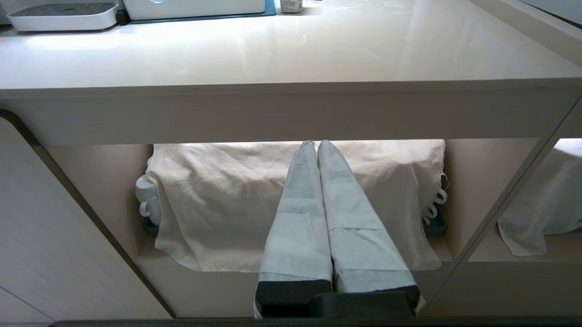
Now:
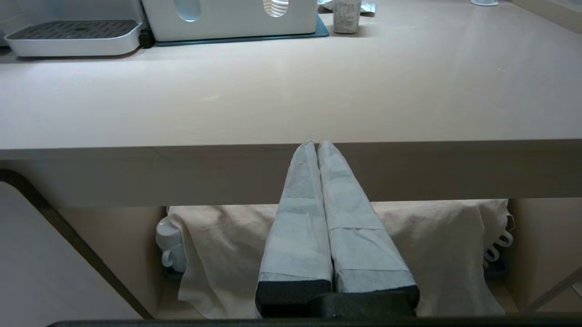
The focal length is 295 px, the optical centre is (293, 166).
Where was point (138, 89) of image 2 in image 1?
[110, 53]
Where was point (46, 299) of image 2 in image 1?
[42, 236]
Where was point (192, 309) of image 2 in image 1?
[167, 257]
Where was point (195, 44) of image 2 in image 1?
[164, 22]
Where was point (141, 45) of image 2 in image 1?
[117, 23]
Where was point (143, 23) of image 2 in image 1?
[120, 4]
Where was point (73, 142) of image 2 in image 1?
[54, 85]
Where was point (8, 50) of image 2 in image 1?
[10, 27]
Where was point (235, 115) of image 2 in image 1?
[179, 68]
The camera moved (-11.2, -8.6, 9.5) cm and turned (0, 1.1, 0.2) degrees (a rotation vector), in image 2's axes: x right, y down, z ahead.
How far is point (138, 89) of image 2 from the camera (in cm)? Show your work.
In image 1: (110, 53)
Lens distortion: small
Without the rotation = (110, 53) rotated by (0, -1.1, -0.2) degrees = (102, 52)
Shift in y = 52 − 89 = -37 px
Pixels from centre = 52 − 166 = -114 px
Depth = (focal length × move down − pixels from centre × move ahead) / shift = (295 × (-8.6) − (-114) × 9.5) / (-37) = (-2537 − (-1083)) / (-37) = -1454 / (-37) = 39.3 cm
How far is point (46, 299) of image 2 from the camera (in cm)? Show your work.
In image 1: (42, 236)
Lens distortion: small
Without the rotation = (42, 236) rotated by (0, -1.1, -0.2) degrees = (32, 238)
Shift in y = 238 − 299 = -61 px
Pixels from centre = 238 − 166 = 72 px
Depth = (focal length × move down − pixels from centre × move ahead) / shift = (295 × (-8.6) − 72 × 9.5) / (-61) = (-2537 − 684) / (-61) = -3221 / (-61) = 52.8 cm
